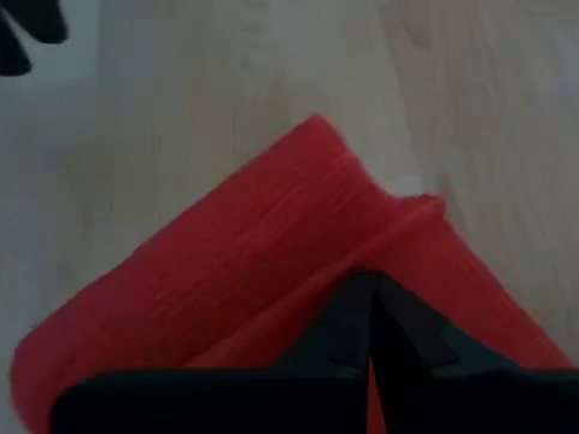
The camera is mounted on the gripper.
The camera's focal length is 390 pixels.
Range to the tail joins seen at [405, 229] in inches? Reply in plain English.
3.9 inches from the camera.
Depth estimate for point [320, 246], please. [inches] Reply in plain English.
The camera is 3.9 inches from point [320, 246].
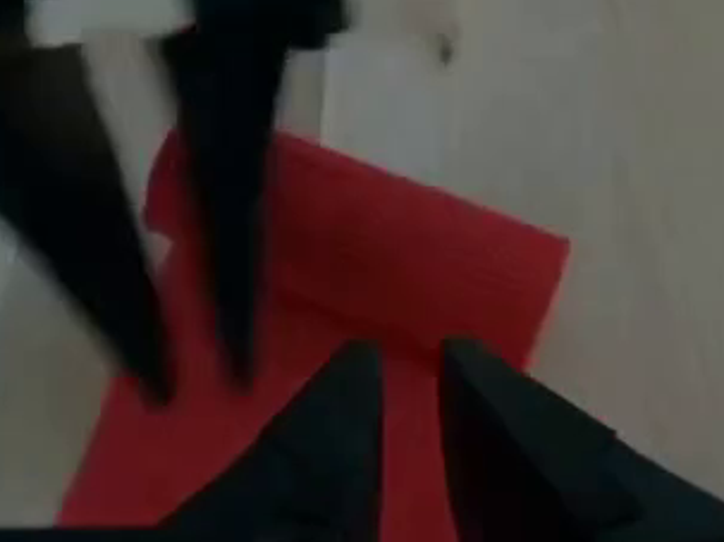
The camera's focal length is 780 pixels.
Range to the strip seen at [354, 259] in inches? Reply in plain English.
7.3 inches from the camera.
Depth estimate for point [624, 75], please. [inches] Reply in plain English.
The camera is 9.5 inches from point [624, 75].
